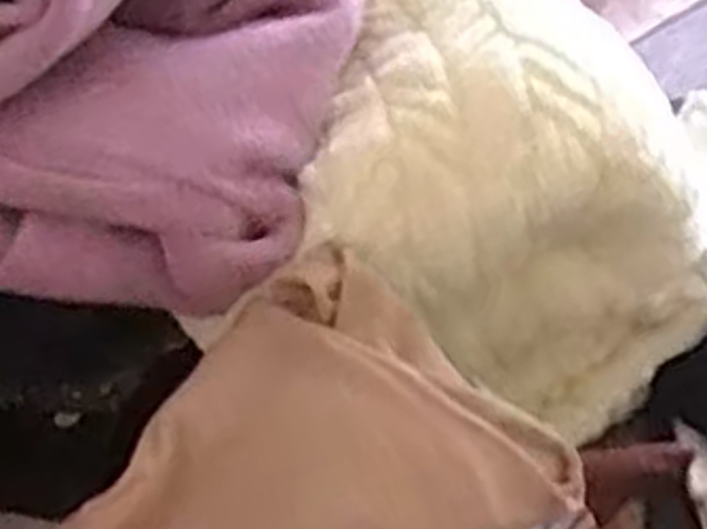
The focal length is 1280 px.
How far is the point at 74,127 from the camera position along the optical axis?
1.968 feet

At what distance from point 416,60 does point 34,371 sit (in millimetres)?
289

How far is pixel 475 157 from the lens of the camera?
0.611m

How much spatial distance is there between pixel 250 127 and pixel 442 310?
0.130m

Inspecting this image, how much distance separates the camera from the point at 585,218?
0.635 m

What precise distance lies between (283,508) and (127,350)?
0.232 m

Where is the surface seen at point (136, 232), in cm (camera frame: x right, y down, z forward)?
(-10.3, -1.5, 60.4)

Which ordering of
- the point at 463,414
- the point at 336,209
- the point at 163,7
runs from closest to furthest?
the point at 463,414
the point at 336,209
the point at 163,7

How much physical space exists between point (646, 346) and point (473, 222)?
0.220 meters

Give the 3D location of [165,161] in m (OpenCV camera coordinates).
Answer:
(-0.087, -0.048, 0.588)

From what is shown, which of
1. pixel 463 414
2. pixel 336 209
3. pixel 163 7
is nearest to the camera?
pixel 463 414

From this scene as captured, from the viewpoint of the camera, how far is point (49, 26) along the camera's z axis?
565 mm

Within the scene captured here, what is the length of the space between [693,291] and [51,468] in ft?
1.289

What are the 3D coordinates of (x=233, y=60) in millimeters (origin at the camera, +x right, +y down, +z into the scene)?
(-59, -101, 622)

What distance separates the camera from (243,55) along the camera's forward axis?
0.623 m

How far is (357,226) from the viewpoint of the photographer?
616 millimetres

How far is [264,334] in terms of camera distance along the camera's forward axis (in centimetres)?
59.3

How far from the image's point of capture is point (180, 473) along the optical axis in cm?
57.0

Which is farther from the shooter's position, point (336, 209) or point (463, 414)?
point (336, 209)

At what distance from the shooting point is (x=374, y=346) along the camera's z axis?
569mm

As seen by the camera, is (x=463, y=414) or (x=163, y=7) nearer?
(x=463, y=414)

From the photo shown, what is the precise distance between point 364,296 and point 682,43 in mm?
712
